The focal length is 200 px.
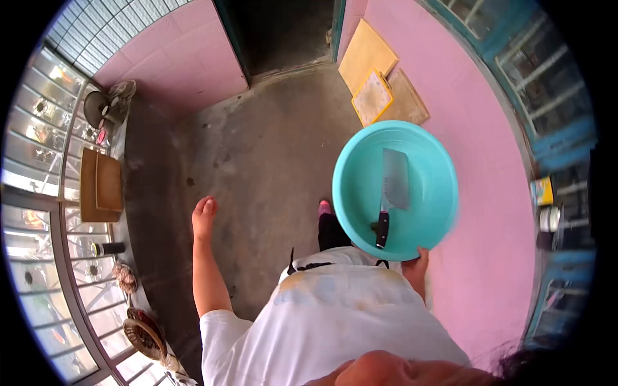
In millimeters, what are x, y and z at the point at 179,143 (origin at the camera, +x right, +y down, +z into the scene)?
(-1103, -445, 1481)

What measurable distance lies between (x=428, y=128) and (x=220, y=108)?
6.646 feet

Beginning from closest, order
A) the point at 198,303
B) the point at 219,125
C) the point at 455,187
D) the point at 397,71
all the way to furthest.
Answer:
the point at 198,303, the point at 455,187, the point at 397,71, the point at 219,125

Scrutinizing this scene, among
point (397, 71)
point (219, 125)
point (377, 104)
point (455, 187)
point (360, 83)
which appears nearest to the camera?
point (455, 187)

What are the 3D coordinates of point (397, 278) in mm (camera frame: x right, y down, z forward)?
(167, 149, 294)

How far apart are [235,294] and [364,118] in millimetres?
1687

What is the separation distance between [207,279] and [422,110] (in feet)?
3.906

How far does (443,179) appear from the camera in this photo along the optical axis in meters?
0.489

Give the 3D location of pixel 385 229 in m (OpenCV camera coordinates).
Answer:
(0.224, 0.097, 0.495)

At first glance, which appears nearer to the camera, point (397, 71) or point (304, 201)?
point (397, 71)

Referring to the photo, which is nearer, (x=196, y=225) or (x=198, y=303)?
(x=198, y=303)

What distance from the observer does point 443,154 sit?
1.503ft

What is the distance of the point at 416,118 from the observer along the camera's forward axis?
3.028 feet

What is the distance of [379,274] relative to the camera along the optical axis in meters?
0.308

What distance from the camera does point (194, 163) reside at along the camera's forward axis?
149.4 cm

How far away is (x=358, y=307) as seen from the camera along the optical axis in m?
0.238

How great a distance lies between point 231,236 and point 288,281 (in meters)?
1.200

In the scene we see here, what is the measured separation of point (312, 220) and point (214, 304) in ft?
3.360

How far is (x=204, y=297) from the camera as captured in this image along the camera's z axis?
1.169 feet

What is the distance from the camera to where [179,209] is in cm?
131.7

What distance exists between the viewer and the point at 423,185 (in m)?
0.573

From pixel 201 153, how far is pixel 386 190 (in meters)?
1.506

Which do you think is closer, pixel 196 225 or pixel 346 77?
pixel 196 225
